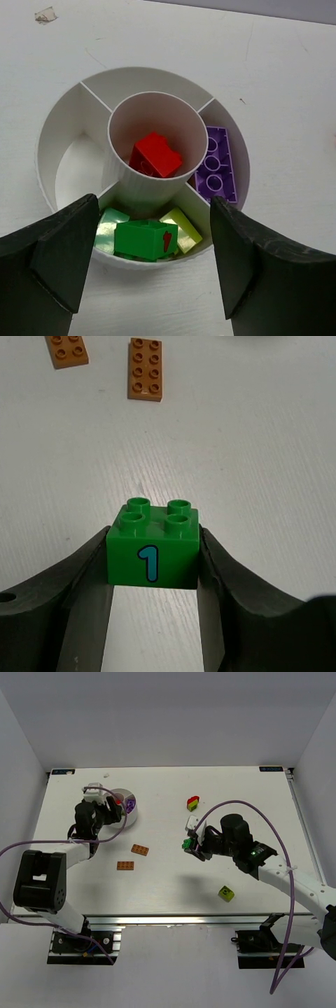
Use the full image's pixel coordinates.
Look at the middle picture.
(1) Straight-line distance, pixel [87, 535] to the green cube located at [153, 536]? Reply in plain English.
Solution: They're about 19.8 centimeters apart.
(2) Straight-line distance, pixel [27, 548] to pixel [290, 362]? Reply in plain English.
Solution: They're about 33.6 centimeters apart.
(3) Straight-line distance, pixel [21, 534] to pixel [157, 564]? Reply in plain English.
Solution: They're about 21.2 centimeters apart.
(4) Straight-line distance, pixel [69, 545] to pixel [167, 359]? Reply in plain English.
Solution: They're about 21.1 centimeters apart.
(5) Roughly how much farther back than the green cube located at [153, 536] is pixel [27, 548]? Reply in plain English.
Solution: Close to 17.4 centimeters.
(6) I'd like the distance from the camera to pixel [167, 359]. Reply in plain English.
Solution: 35.8 centimeters or so.
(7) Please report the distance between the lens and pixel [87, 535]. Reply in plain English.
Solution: The camera is 30.6 centimeters from pixel [87, 535].
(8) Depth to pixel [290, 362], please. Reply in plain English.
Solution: The depth is 38.9 centimeters.
